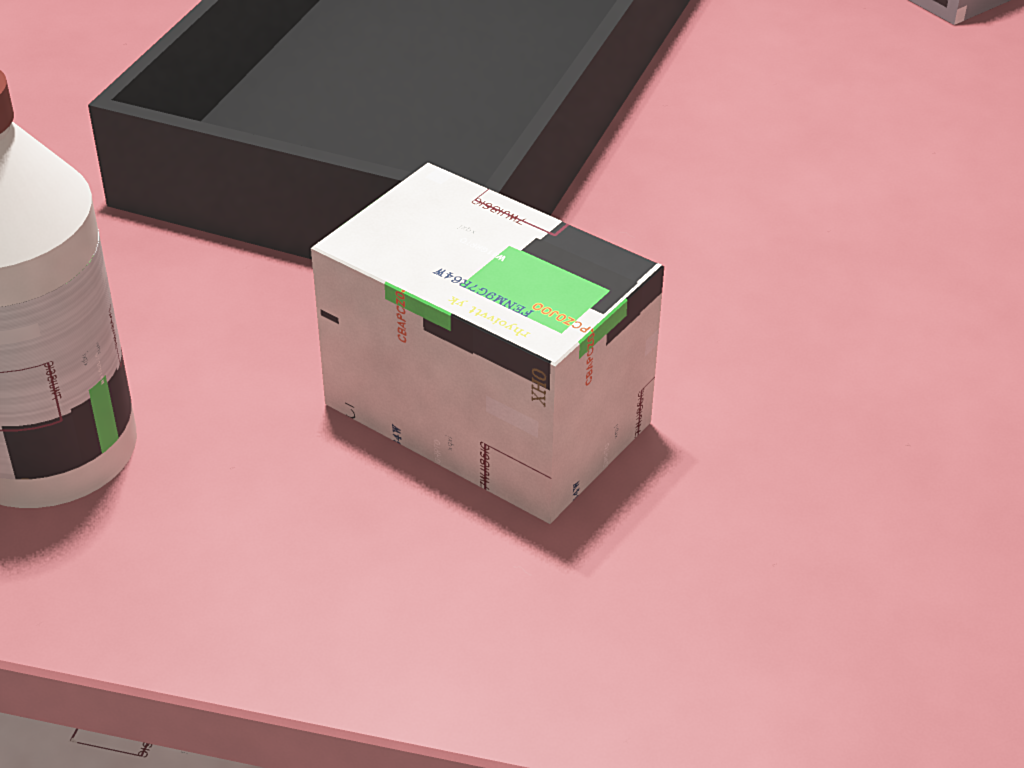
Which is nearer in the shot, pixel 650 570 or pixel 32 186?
pixel 32 186

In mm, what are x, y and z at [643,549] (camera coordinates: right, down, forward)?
(48, 60, 613)

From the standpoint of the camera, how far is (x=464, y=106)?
828mm

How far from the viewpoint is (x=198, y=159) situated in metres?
0.728

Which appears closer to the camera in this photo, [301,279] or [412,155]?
[301,279]

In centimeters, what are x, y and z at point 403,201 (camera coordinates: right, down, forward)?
(-4.1, -6.9, 63.8)

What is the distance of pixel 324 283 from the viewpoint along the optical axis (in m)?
0.624

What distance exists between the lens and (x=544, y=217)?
631 mm

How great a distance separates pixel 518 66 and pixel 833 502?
0.327 metres

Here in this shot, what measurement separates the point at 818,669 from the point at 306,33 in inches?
18.35

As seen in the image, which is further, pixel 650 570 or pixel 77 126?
pixel 77 126

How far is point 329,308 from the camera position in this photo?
0.631 metres

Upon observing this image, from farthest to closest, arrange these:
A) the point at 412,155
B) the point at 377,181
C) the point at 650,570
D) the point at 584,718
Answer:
the point at 412,155 > the point at 377,181 > the point at 650,570 > the point at 584,718

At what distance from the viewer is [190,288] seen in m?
0.724

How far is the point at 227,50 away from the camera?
82.3 centimetres

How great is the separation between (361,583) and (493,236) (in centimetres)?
13.6

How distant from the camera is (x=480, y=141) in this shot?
80.5cm

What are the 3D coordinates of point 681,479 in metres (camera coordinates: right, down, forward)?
(0.065, 0.036, 0.640)

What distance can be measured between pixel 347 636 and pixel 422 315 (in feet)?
0.380

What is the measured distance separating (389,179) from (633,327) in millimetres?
141

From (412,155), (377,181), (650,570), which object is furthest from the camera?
(412,155)

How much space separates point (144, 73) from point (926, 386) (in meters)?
0.369

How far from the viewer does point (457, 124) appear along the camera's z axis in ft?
2.677
